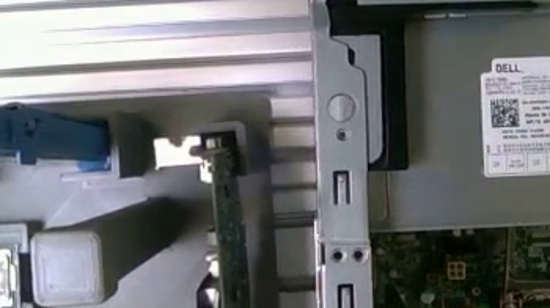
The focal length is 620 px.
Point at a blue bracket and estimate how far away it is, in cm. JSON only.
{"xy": [32, 134], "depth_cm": 25.2}
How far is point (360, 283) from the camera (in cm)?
20.9
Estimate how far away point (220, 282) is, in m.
0.30
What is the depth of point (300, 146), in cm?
37.9
